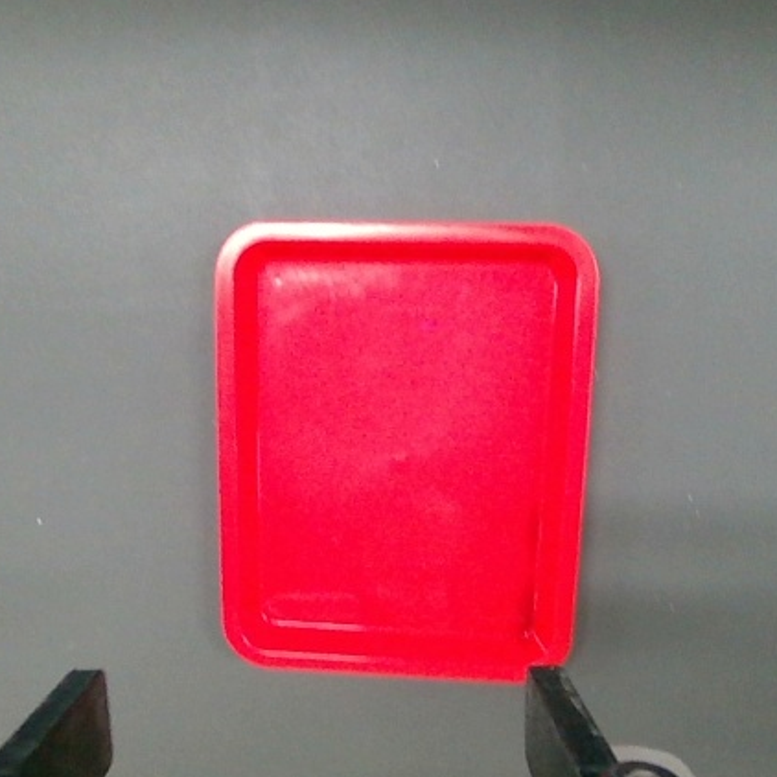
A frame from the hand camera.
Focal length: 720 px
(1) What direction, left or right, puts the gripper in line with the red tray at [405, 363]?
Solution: Right!
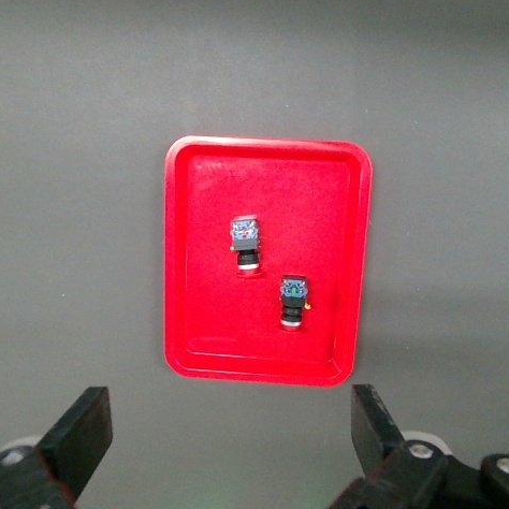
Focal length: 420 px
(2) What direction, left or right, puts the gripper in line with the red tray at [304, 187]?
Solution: Right!
